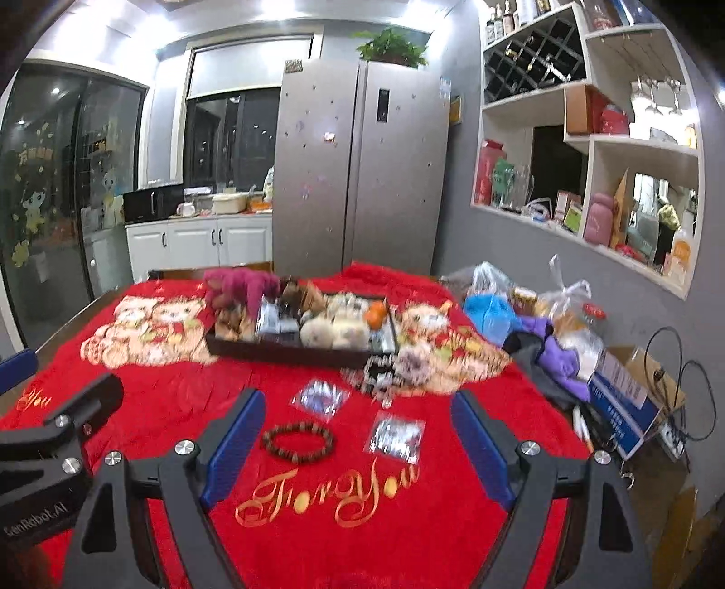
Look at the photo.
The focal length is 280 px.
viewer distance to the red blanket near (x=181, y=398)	32.1 centimeters
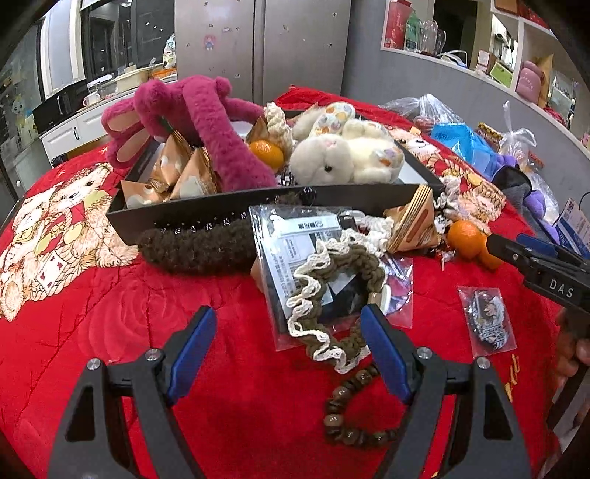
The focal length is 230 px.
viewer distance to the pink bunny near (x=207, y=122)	13.9 centimeters
